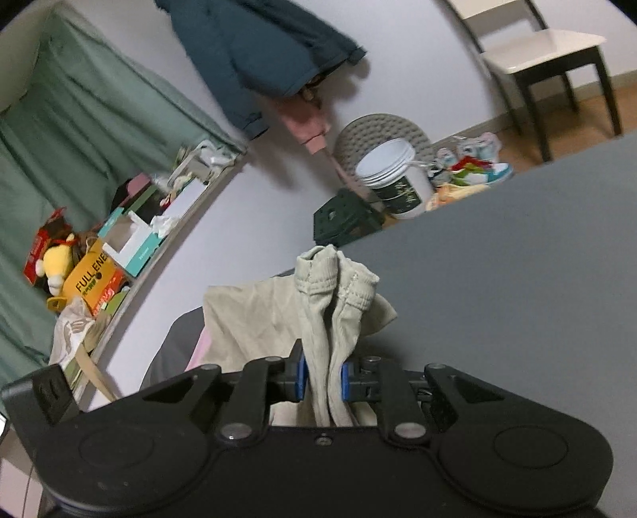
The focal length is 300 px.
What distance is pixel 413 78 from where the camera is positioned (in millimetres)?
1048

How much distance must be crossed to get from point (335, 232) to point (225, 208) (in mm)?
402

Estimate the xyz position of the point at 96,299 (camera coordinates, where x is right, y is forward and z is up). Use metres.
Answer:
(-0.811, 0.813, -0.074)

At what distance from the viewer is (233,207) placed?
1.03m

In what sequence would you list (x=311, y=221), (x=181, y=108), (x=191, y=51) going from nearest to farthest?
(x=191, y=51), (x=181, y=108), (x=311, y=221)

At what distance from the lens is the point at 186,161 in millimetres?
975

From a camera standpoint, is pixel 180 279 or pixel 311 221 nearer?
pixel 180 279

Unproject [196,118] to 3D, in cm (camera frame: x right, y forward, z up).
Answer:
(-49.4, 93.9, 61.3)

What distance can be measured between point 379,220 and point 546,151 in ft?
2.34

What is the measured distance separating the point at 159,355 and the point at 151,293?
0.571ft

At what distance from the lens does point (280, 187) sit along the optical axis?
125.9cm

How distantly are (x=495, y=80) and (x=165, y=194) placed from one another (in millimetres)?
1522

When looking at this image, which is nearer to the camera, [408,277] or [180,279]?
[408,277]

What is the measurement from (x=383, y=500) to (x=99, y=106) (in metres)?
1.52

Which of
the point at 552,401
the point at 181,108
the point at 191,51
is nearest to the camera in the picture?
the point at 552,401

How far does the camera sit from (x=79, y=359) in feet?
1.68

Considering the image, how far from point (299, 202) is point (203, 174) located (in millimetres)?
481

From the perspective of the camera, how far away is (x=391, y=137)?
1280 millimetres

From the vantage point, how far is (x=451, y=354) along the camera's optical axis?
0.21m

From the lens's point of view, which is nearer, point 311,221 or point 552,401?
point 552,401

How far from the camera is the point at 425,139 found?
1248 millimetres

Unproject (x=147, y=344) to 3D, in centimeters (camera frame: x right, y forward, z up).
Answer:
(-47.3, 66.8, -17.5)

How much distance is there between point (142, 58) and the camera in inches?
30.74
